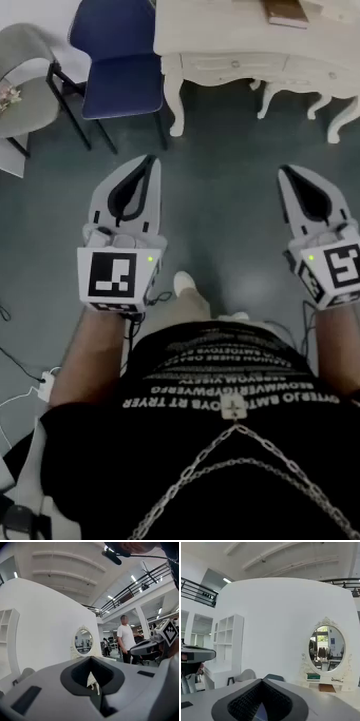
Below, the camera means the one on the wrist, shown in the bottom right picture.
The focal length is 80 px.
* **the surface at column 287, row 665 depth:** 1.09 metres.
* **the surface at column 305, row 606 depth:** 1.12 metres.
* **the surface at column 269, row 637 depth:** 1.32 metres.
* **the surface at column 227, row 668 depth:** 1.35 metres.
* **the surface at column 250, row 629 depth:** 1.57 metres.
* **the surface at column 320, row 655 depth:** 0.92 metres.
